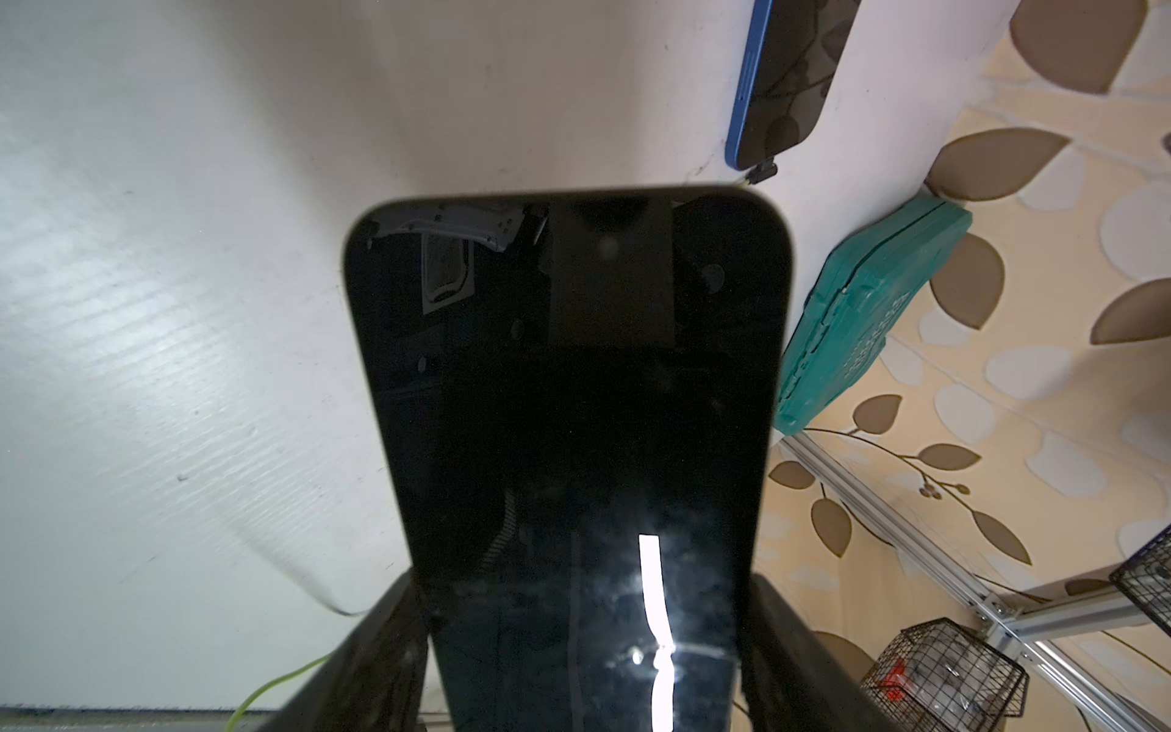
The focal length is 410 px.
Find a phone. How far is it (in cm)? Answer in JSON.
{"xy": [571, 326], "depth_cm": 7.0}
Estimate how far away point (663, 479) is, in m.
0.078
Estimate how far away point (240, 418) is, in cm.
14.1
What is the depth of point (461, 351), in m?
0.072
